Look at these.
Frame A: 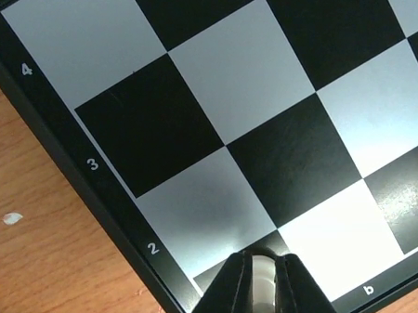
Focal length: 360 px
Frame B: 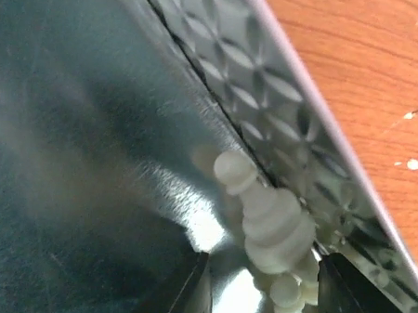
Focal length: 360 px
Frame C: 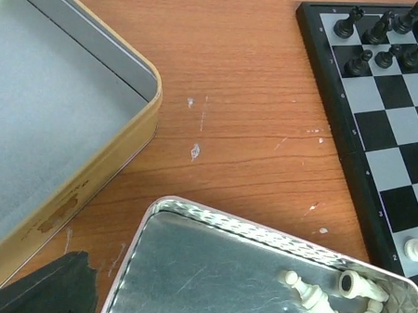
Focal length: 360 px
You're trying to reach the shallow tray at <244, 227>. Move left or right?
left
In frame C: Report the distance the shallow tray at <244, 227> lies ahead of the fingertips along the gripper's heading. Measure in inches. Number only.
4.1
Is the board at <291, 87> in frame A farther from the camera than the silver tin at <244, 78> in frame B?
yes
